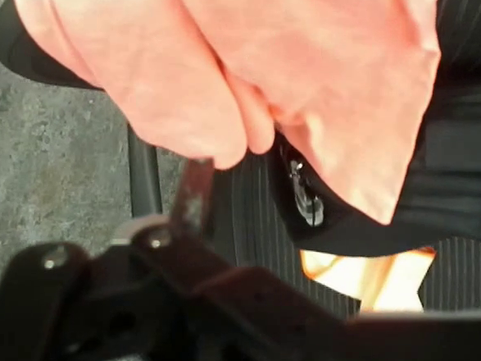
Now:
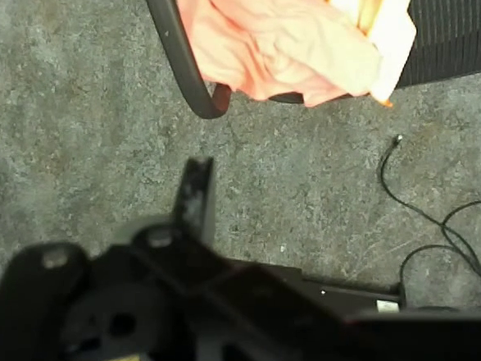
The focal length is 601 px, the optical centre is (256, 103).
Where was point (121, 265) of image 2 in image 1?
on the gripper
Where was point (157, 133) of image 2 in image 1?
hidden
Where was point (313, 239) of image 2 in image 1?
out of view
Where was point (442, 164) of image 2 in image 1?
out of view
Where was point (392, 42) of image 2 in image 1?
hidden
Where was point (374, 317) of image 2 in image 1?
on the gripper
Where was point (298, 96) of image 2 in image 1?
hidden
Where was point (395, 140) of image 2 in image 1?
out of view
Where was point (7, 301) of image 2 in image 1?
on the gripper
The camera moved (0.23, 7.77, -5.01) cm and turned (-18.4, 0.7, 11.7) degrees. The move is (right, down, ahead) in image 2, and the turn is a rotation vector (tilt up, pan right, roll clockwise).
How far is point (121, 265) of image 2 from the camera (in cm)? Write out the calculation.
In image 1: it moves with the camera, so can't triangulate
Depth by eye ≈ 11.4 cm
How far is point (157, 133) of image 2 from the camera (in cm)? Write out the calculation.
In image 1: hidden, so can't triangulate
Depth by eye ≈ 164.5 cm
